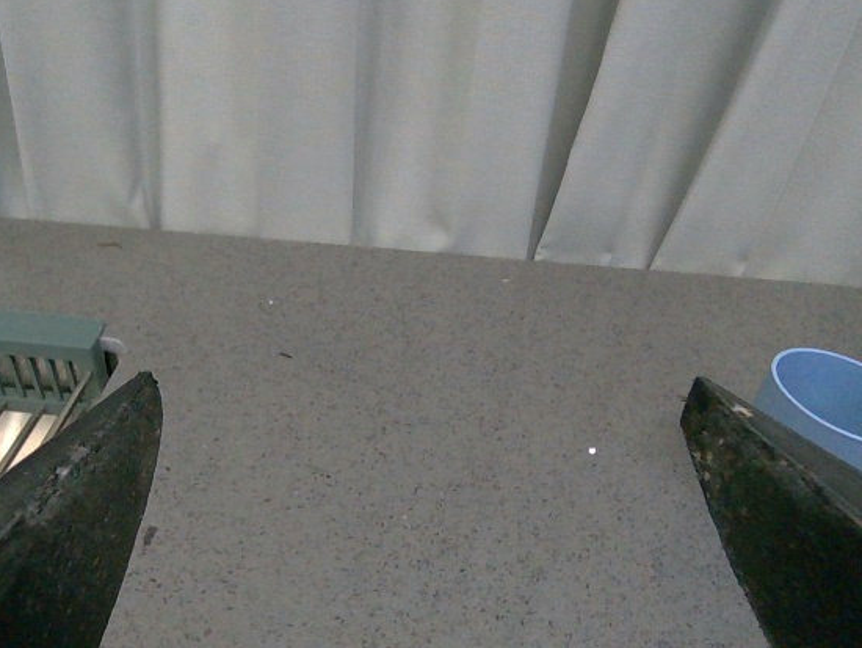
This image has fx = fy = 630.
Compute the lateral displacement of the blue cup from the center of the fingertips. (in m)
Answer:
right by 0.286 metres
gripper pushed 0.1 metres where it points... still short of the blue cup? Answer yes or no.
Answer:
yes
